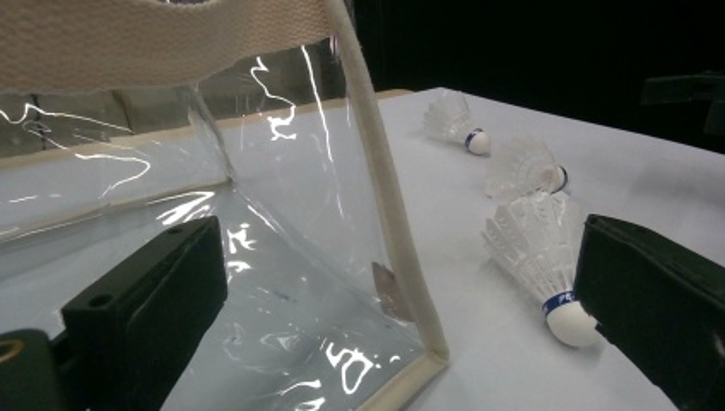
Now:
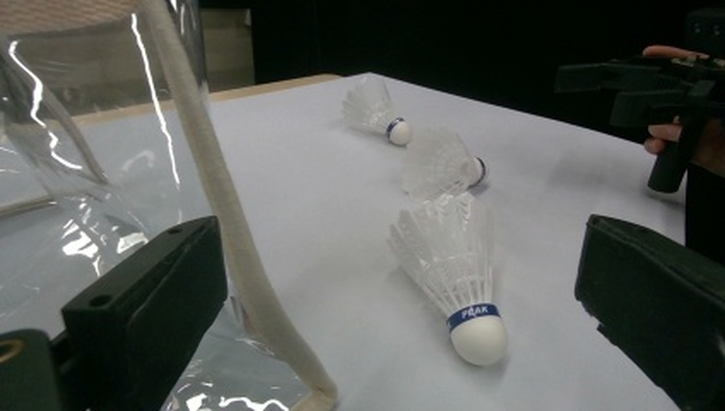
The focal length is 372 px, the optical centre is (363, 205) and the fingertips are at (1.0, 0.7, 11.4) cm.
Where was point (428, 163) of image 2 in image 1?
[510, 170]
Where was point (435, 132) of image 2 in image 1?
[520, 141]
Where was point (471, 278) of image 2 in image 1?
[566, 267]
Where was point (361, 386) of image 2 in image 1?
[468, 354]
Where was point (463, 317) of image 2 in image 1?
[560, 301]
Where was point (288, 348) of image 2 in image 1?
[420, 305]
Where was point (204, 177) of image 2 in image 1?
[370, 162]
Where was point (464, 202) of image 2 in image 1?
[558, 200]
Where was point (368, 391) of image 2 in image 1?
[474, 359]
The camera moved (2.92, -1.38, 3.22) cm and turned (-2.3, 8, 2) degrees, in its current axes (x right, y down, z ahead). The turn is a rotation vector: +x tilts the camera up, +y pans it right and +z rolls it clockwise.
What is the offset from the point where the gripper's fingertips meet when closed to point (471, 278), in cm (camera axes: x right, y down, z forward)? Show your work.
Same point in image 1: (566, 267)
Lens distortion: small
With the camera's turn undone = (566, 267) rotated by (2.3, -8, -2) degrees = (504, 243)
Disparity in y = 243 - 278 = -35 px
Pixels from centre = 243 - 205 = 38 px
Depth = (focal length × move down - pixels from centre × move ahead) / disparity = (372 × (-1.38) - 38 × 3.22) / (-35) = (-513.36 - 122.36) / (-35) = -635.72 / (-35) = 18.2 cm
Right of the camera = (x - centre x) × depth / focal length = (471 - 363) × 18.2 / 372 = 5.3 cm
Down from the camera = (y - centre y) × depth / focal length = (278 - 205) × 18.2 / 372 = 3.6 cm
From the fingertips = (right, down, depth) - fingertips = (5.3, 3.6, 18.2) - (1.0, 0.7, 11.4) = (4.3, 2.9, 6.8) cm
Would closing now pinch that exact spot? no
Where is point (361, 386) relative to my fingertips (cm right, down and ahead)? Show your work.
Same point in image 1: (468, 354)
Lens distortion: small
With the camera's turn undone = (468, 354) rotated by (2.3, -8, -2) degrees = (417, 330)
Disparity in x = 417 - 361 = 56 px
Pixels from centre = 417 - 363 = 54 px
Depth = (focal length × move right - pixels from centre × move ahead) / disparity = (372 × 2.92 - 54 × 3.22) / 56 = (1086.24 - 173.88) / 56 = 912.36 / 56 = 16.3 cm
Right of the camera = (x - centre x) × depth / focal length = (361 - 363) × 16.3 / 372 = -0.1 cm
Down from the camera = (y - centre y) × depth / focal length = (386 - 205) × 16.3 / 372 = 7.9 cm
From the fingertips = (right, down, depth) - fingertips = (-0.1, 7.9, 16.3) - (1.0, 0.7, 11.4) = (-1.1, 7.2, 4.9) cm
Would closing now pinch that exact spot? no
